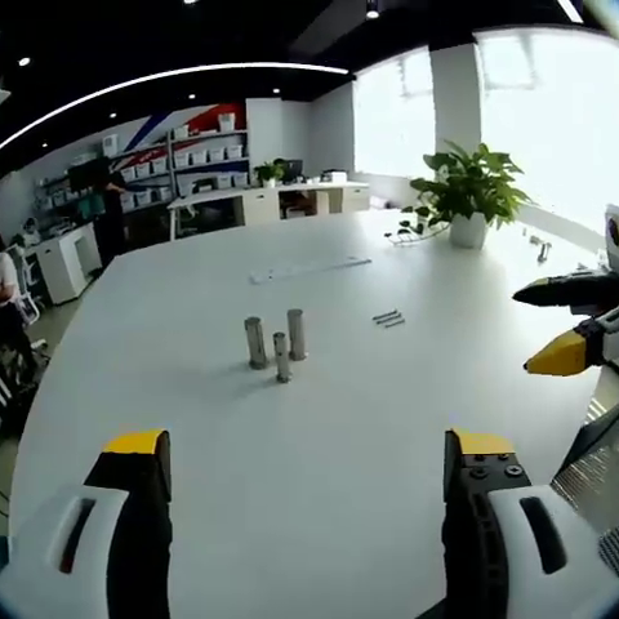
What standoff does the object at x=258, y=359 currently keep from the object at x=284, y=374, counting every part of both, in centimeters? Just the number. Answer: 2.7
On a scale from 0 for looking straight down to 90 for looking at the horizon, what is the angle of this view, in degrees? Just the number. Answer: 60
